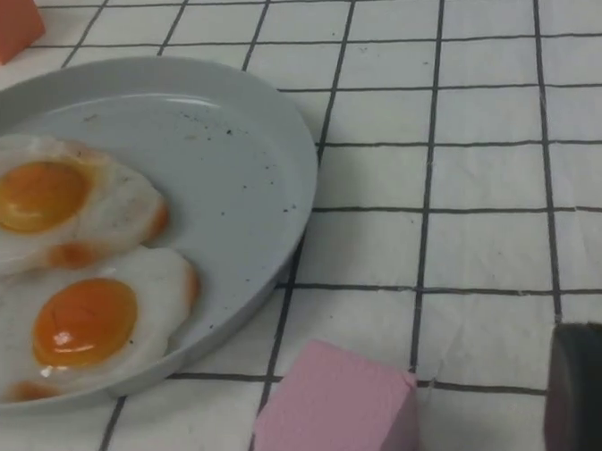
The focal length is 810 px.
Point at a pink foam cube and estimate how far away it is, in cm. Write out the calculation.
Pixel: (334, 424)
Edge pixels: (258, 417), (417, 417)
Span in the image = 417 - 258 = 159 px
True span ≈ 4.5 cm
Distance = focal length · true span / span in the image = 810 · 4.5 / 159 = 22.9 cm
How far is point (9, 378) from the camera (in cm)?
27.4
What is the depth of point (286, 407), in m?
0.224
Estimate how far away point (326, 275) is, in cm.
30.1
